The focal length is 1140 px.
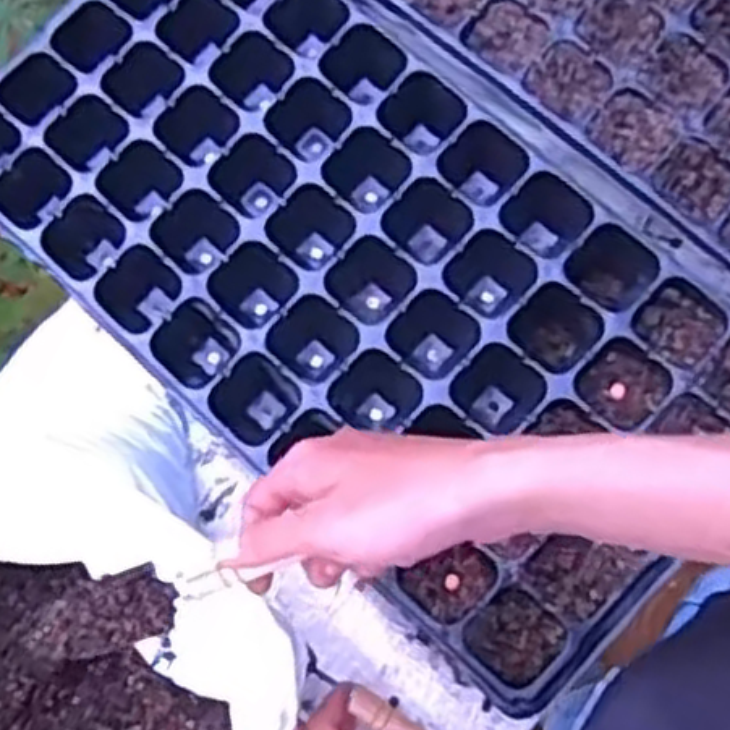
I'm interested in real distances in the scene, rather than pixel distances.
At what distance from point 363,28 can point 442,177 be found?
11.5 cm

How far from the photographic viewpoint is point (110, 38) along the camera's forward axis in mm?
778

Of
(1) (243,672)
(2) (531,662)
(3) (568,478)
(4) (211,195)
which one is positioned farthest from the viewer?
(4) (211,195)

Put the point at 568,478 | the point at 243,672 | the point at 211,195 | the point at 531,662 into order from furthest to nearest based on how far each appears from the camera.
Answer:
the point at 211,195 > the point at 531,662 > the point at 243,672 > the point at 568,478

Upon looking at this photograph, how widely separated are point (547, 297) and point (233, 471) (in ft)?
0.736

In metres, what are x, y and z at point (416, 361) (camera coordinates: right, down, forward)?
(0.033, -0.002, 0.737)

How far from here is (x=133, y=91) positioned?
767 millimetres

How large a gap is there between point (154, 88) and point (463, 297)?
25.1cm

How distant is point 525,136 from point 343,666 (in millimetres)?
351

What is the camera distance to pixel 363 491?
0.470m

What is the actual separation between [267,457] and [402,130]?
0.243 meters

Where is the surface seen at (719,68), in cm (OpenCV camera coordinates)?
(22.6, -18.9, 74.7)

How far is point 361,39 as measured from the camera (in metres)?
0.753

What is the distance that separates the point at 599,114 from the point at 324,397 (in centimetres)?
25.3

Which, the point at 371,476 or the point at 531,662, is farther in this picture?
the point at 531,662

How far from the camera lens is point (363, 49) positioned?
2.472 feet

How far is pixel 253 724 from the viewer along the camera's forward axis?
54.6 cm

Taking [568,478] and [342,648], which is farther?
[342,648]

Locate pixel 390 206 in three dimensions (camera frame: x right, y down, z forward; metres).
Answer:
(0.016, -0.101, 0.734)

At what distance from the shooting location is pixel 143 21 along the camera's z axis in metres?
0.766

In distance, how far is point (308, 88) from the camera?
0.757m

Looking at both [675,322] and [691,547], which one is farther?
[675,322]

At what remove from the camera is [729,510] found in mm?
432
